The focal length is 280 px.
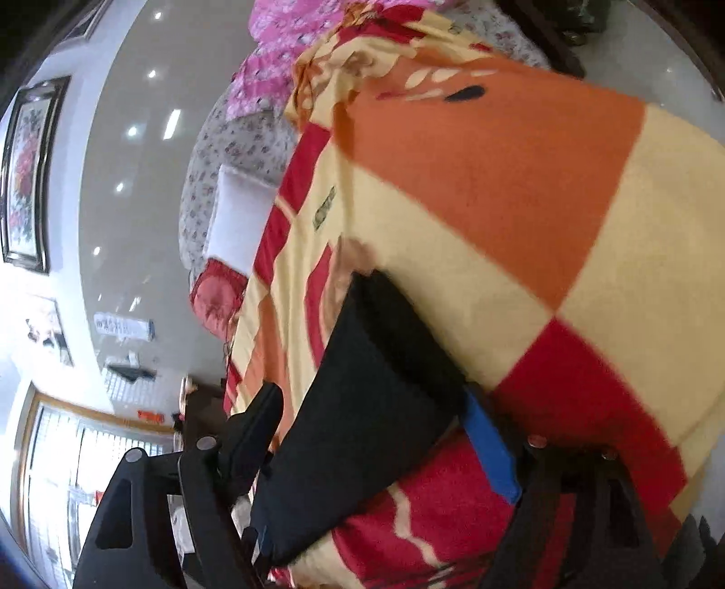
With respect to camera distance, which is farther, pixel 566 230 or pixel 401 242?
pixel 401 242

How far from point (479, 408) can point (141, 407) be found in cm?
294.4

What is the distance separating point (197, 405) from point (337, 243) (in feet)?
6.96

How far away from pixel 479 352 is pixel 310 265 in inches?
9.55

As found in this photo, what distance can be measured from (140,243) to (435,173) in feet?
5.45

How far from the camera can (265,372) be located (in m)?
0.40

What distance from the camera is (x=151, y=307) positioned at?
1.39 metres

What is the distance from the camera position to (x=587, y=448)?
0.07 metres

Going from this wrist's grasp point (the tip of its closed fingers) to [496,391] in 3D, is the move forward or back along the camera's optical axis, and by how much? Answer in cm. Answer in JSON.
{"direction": "back", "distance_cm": 2.5}

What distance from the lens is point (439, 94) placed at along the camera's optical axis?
14.4 centimetres

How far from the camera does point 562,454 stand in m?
0.07

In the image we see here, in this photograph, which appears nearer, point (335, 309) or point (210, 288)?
point (335, 309)

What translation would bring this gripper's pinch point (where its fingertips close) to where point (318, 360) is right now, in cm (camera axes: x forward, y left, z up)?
(13.3, 4.9, -1.1)

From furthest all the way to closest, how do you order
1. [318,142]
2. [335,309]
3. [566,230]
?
[318,142] → [335,309] → [566,230]

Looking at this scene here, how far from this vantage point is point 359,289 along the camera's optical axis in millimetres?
171

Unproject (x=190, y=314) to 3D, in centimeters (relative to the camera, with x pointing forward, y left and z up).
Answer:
(152.3, 113.7, -2.2)

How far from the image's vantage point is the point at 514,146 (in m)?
0.10

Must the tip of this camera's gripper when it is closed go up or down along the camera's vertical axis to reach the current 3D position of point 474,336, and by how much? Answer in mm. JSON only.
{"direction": "up", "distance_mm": 25}

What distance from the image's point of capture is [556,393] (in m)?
0.08

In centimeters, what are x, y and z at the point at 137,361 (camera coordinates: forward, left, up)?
(158.0, 177.9, -38.7)

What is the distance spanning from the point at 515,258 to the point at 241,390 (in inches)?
22.40

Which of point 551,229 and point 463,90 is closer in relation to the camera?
point 551,229

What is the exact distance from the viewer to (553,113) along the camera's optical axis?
0.08 meters

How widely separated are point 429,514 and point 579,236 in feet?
0.48

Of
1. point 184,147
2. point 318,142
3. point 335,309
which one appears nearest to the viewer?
point 335,309

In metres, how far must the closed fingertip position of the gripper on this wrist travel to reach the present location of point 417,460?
0.05

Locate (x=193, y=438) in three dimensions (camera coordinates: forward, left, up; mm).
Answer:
(1576, 1262, -924)
